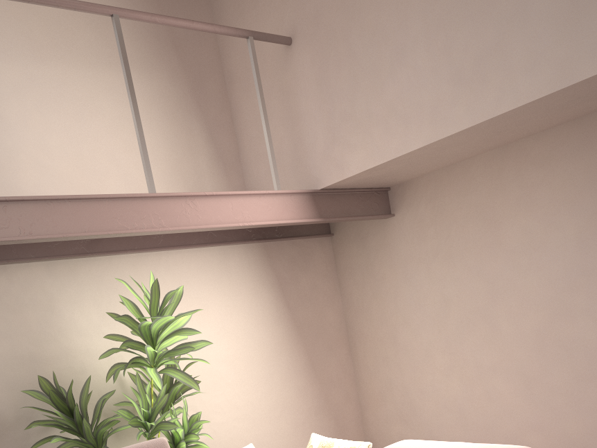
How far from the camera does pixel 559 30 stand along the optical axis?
3.10m

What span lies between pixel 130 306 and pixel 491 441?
8.49 feet

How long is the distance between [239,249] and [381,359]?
141 cm

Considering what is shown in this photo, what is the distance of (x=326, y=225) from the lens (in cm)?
535

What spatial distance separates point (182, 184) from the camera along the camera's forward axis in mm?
4743

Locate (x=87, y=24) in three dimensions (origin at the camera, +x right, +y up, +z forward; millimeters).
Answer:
(-1344, 1214, 4597)

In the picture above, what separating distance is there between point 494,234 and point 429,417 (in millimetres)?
1465

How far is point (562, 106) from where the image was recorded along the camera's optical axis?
340 cm

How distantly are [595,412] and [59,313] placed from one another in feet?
10.9

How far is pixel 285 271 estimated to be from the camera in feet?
16.4

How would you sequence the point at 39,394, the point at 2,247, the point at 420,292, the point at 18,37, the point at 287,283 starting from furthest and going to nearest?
1. the point at 287,283
2. the point at 420,292
3. the point at 18,37
4. the point at 2,247
5. the point at 39,394

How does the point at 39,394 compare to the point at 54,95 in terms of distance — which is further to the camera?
the point at 54,95

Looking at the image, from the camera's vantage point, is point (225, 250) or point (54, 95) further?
point (225, 250)

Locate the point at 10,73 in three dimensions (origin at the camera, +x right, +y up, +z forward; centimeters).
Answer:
(-170, 84, 421)

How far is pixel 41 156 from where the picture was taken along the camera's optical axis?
4185mm

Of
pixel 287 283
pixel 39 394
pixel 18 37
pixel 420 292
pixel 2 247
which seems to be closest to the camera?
pixel 39 394

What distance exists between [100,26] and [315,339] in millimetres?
2581

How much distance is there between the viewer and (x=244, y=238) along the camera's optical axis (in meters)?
4.82

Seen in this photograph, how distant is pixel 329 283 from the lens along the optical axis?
5257mm

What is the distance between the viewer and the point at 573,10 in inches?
120

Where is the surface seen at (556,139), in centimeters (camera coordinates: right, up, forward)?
(149, 47, 382)

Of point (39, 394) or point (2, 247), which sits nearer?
point (39, 394)

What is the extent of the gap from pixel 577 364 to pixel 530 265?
678 millimetres
